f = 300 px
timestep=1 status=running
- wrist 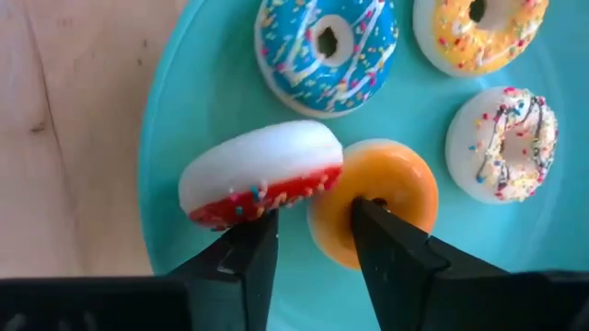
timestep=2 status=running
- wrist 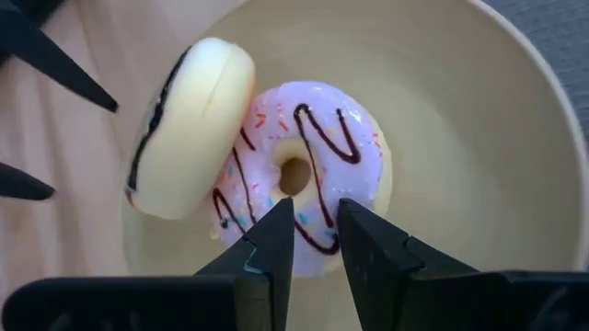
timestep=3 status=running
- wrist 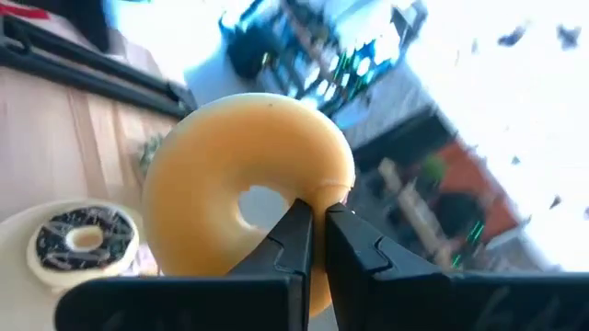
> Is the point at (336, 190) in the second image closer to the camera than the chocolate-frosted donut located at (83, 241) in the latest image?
Yes.
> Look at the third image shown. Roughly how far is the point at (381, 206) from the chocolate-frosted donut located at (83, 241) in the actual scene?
About 273.6 centimeters.
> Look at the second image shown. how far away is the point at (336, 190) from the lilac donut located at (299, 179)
About 2.5 centimeters.
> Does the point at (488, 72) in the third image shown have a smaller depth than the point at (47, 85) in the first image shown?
No.
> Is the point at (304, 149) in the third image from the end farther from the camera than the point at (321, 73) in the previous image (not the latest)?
No.
